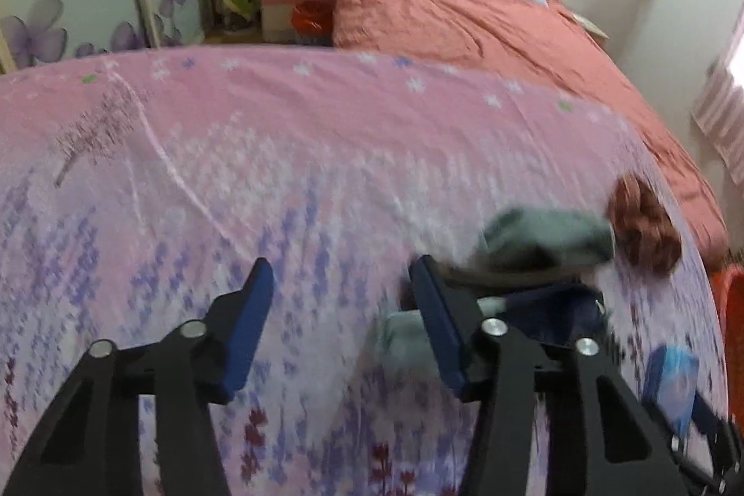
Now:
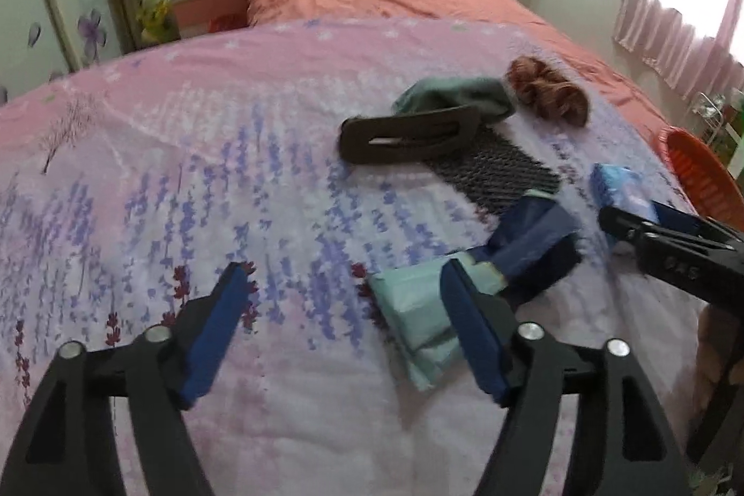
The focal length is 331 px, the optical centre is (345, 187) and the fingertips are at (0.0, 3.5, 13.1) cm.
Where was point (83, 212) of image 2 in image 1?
[87, 264]
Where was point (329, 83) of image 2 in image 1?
[410, 166]
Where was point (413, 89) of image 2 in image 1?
[511, 225]
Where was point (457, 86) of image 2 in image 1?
[566, 240]
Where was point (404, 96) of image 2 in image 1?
[498, 228]
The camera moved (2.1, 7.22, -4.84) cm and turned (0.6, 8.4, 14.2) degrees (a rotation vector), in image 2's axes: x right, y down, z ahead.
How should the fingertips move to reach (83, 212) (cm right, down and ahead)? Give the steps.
In image 1: (87, 264)
Lens distortion: too large to triangulate
Estimated depth ≈ 17.7 cm
Right of the camera ≈ -18.3 cm
Down from the camera ≈ 1.7 cm
From the fingertips = (right, down, depth) − fingertips = (-18.3, 1.7, 17.7) − (0.0, 3.5, 13.1) = (-18.3, -1.8, 4.6) cm
Between the fingers? no
